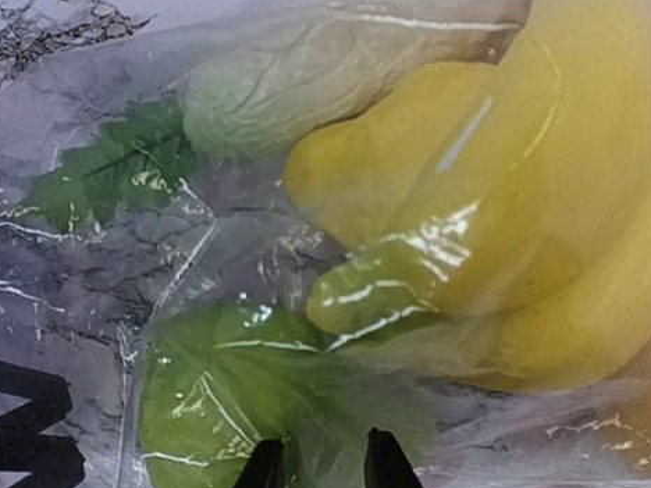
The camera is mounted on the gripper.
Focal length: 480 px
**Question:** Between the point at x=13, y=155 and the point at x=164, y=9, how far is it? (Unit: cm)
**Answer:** 10.4

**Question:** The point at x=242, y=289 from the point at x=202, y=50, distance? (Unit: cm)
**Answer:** 10.3

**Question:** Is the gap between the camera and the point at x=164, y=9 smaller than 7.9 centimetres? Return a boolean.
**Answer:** false

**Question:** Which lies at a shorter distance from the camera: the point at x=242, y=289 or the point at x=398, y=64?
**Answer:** point at x=398, y=64

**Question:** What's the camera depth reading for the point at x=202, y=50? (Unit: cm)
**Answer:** 18.9

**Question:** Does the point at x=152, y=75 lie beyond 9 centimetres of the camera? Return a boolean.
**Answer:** true

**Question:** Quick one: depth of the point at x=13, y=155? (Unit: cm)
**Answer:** 20.0

